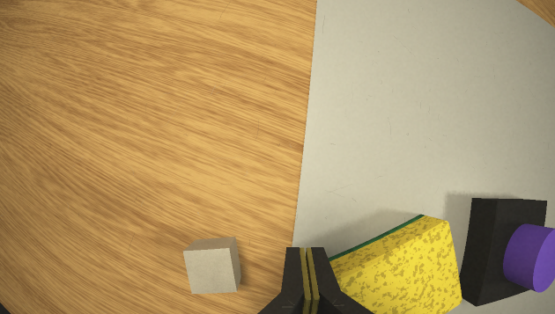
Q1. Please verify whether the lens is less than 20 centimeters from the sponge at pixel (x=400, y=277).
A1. Yes

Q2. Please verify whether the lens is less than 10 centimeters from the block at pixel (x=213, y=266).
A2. No

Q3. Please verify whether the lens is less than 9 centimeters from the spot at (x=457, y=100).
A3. No

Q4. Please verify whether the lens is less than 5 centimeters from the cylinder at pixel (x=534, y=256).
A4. No

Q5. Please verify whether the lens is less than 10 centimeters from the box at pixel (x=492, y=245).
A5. No

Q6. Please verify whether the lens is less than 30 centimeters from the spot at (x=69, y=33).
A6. Yes

